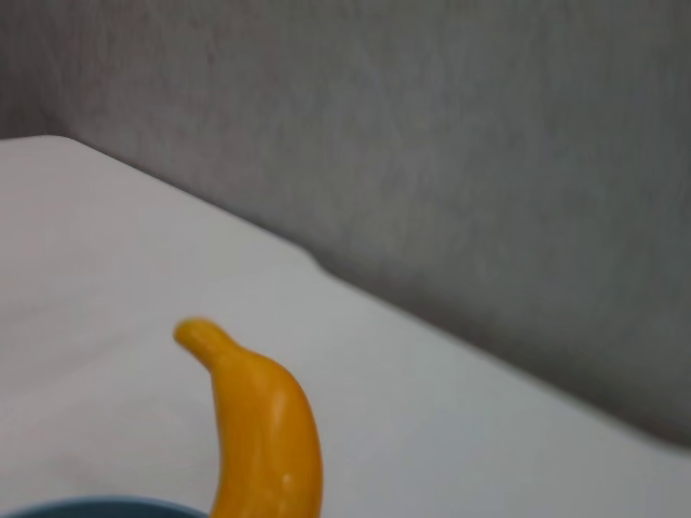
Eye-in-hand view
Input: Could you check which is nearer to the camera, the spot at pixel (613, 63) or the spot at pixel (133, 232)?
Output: spot at pixel (613, 63)
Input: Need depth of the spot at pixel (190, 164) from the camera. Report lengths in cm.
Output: 74.9
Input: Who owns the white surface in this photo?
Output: The photo doesn't show who owns the white surface, so I can't tell.
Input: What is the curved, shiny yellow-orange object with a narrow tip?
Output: It looks like a banana, possibly a plastic one.
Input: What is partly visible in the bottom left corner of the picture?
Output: A curved blue rim
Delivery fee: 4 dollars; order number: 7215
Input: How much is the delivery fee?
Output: The delivery fee is 4 dollars.
